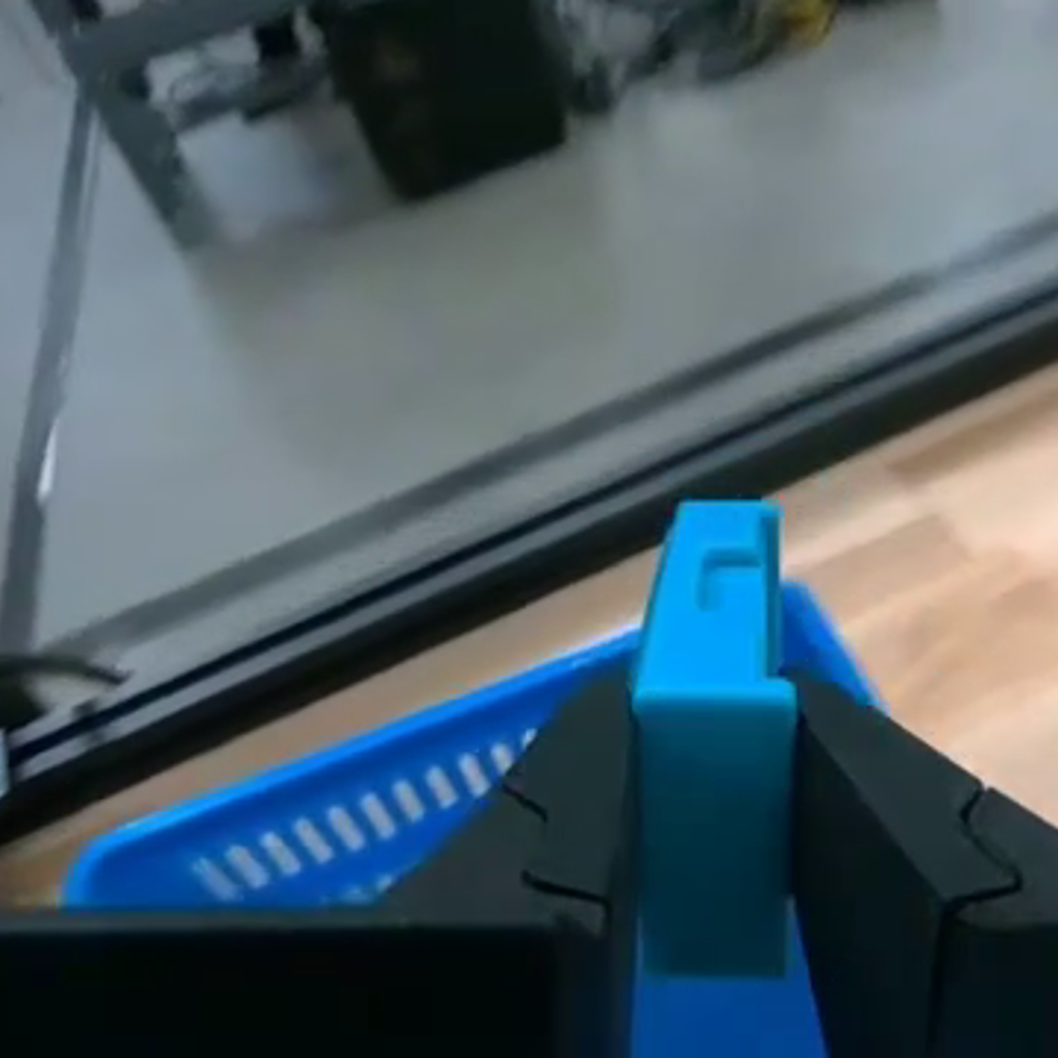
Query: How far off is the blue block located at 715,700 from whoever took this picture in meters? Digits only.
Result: 0.086
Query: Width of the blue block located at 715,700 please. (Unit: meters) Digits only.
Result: 0.015
